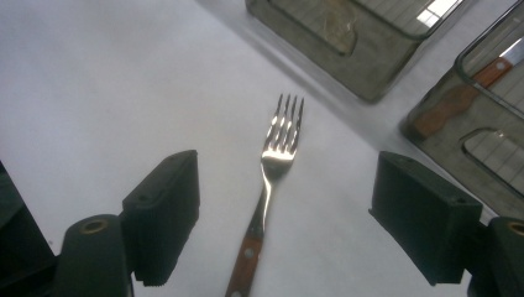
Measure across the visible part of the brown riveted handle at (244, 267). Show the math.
Real span ≈ 1.4 cm
Endpoints: (235, 265), (255, 270)
Span in pixels = sqrt((255 - 235)^2 + (270 - 265)^2) = 21 px
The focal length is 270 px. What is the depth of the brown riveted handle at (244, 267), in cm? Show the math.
Distance = focal length * real span / span in pixels = 270 * 1.4 / 21 = 18.0 cm
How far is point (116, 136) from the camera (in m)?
0.22
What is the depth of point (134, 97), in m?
0.23
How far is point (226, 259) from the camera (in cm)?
18.2
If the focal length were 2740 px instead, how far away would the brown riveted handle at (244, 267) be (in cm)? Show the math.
Distance = focal length * real span / span in pixels = 2740 * 1.4 / 21 = 182.7 cm
